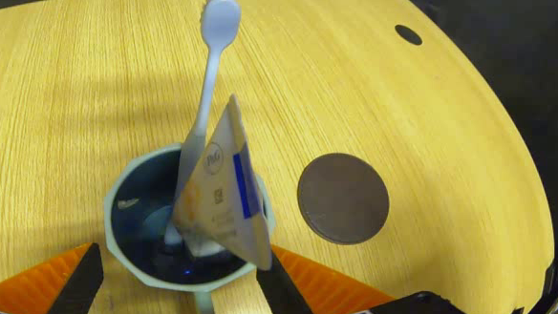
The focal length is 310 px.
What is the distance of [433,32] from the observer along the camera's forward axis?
21.74 inches

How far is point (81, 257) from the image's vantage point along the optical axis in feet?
0.38

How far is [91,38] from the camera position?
305 millimetres

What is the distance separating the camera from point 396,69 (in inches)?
16.96

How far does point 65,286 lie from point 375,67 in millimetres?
444

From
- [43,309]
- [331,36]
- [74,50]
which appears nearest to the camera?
[43,309]

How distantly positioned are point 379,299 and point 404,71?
1.383 ft

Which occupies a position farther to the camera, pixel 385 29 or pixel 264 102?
pixel 385 29

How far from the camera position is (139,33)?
1.082ft

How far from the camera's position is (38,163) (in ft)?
0.72

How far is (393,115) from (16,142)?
43.7 centimetres

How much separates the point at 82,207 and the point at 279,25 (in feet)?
1.20

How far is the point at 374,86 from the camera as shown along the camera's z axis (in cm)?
39.3

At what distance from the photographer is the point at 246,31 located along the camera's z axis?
1.239 feet

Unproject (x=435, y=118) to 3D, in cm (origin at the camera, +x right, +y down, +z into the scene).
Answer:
(23.4, -5.1, 40.6)

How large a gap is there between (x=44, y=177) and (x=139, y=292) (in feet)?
0.48

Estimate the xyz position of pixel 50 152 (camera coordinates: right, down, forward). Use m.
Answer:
(-0.211, 0.001, 0.228)

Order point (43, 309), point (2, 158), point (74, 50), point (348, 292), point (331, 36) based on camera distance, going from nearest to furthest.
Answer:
point (43, 309)
point (348, 292)
point (2, 158)
point (74, 50)
point (331, 36)

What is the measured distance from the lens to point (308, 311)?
0.10 m

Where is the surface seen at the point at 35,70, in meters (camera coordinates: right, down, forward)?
(-0.280, -0.113, 0.261)

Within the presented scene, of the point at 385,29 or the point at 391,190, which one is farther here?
the point at 385,29

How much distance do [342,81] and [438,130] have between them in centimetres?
16.5

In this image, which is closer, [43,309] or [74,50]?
[43,309]
